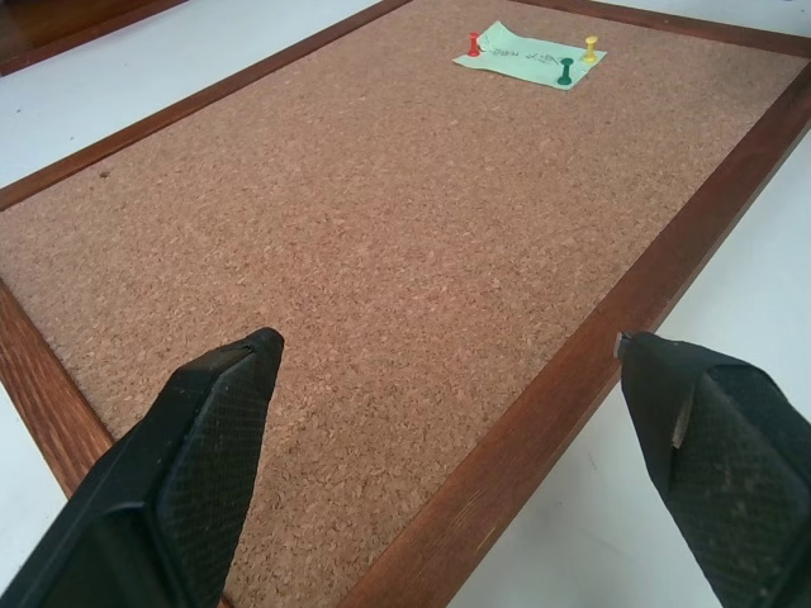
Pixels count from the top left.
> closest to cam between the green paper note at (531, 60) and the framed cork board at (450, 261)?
The framed cork board.
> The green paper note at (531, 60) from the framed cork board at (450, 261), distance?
About 0.175 m.
